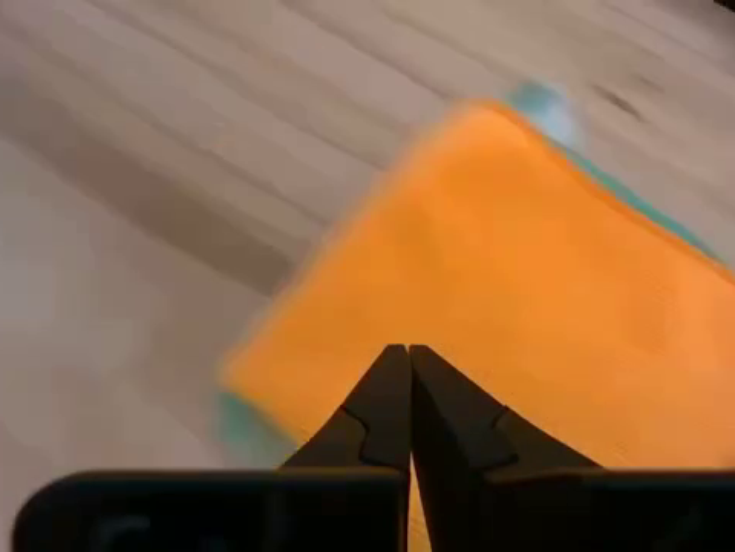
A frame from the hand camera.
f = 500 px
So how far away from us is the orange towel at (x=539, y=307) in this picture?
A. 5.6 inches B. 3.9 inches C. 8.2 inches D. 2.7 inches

C

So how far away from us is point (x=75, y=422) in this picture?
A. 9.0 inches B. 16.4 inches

A

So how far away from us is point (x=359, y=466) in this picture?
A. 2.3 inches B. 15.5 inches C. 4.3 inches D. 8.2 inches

A

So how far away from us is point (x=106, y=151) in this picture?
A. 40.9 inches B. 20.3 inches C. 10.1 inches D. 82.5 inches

C

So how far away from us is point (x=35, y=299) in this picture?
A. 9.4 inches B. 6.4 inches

A

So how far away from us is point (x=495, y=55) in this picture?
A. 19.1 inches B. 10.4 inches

B

